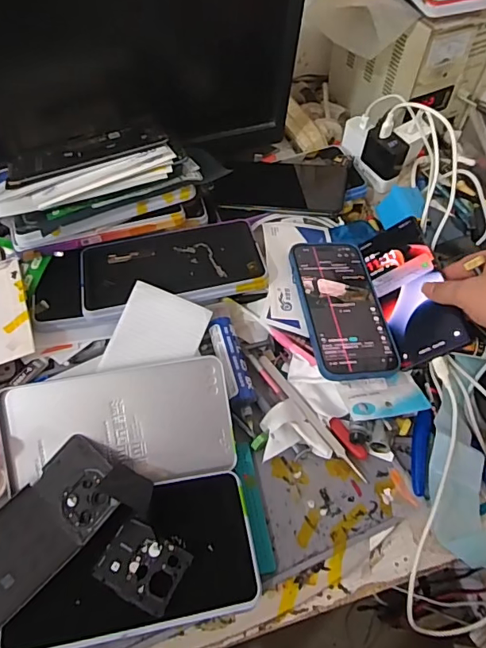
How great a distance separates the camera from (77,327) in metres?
0.478

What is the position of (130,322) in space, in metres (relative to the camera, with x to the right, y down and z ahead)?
(-0.108, -0.001, 0.457)

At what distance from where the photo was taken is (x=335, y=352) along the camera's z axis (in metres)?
0.449

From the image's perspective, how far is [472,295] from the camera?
0.397 m

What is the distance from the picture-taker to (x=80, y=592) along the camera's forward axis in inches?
13.96

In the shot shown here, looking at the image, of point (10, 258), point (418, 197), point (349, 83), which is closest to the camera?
point (10, 258)

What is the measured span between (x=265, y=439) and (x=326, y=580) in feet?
0.404

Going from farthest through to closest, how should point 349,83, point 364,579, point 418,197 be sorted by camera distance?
point 349,83 > point 418,197 > point 364,579

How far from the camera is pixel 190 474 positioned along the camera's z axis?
1.364 feet

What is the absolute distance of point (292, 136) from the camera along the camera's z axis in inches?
25.57

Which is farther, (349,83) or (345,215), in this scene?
(349,83)

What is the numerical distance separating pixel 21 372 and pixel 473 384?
17.28 inches

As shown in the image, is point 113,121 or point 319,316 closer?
point 319,316

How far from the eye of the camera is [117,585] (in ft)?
1.174

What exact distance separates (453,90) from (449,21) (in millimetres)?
105

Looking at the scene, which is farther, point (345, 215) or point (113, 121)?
point (345, 215)

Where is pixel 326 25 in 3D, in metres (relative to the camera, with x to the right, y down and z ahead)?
(0.103, -0.367, 0.581)

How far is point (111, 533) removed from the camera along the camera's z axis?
37.5 cm

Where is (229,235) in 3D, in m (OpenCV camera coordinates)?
(-0.015, -0.098, 0.526)

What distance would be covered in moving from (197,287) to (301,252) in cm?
12.0

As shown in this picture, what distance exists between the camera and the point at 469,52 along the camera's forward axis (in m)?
0.593

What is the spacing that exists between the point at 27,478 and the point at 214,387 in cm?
17.3

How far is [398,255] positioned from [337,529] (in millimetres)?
281
